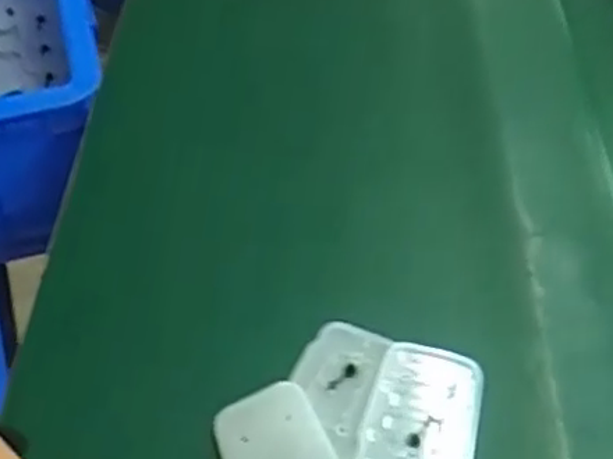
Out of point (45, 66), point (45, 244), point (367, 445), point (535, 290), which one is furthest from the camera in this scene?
point (45, 66)

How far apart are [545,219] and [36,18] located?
50.9cm

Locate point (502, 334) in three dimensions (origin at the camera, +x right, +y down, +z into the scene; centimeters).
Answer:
(9.1, 4.9, 39.0)

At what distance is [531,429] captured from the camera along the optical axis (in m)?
0.339

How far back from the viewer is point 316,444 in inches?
13.24

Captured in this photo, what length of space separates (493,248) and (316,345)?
4.30 inches

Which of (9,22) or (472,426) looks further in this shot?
(9,22)

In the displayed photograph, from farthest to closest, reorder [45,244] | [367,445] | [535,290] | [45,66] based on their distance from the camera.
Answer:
[45,66] → [45,244] → [535,290] → [367,445]

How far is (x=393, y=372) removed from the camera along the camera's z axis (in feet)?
1.198

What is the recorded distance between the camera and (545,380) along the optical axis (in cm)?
35.5

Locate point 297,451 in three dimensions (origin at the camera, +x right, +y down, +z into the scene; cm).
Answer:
(-0.4, 9.1, 33.6)

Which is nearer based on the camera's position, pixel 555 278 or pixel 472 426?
pixel 472 426

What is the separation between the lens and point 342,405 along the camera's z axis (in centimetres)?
35.5

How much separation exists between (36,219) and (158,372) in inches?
7.83

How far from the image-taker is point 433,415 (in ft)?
1.157

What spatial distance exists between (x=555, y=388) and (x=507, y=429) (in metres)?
0.028

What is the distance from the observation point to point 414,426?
1.141 feet

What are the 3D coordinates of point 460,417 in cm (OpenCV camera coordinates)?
(6.5, 8.0, 35.1)

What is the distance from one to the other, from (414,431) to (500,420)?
36 millimetres

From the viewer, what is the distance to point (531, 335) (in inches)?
14.91

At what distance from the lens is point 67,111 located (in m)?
0.509

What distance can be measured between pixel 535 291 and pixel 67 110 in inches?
11.73

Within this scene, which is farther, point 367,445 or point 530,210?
point 530,210
